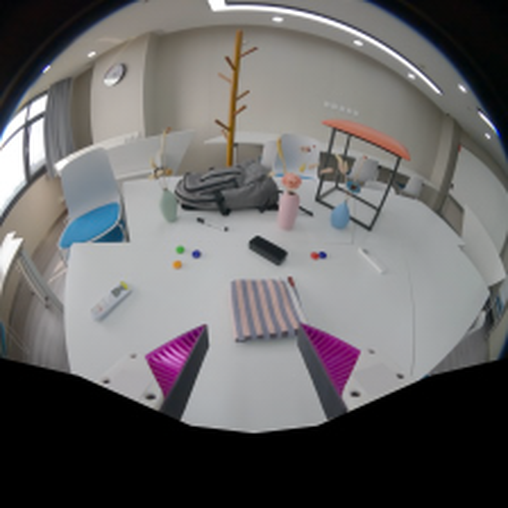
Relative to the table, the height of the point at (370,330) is 0.0 centimeters.
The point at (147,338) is 0.0 centimeters above the table.
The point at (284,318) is 2.3 centimeters above the table.
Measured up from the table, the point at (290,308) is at 2.1 centimeters.
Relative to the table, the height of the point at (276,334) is 2.1 centimeters.
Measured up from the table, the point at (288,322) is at 2.6 centimeters.
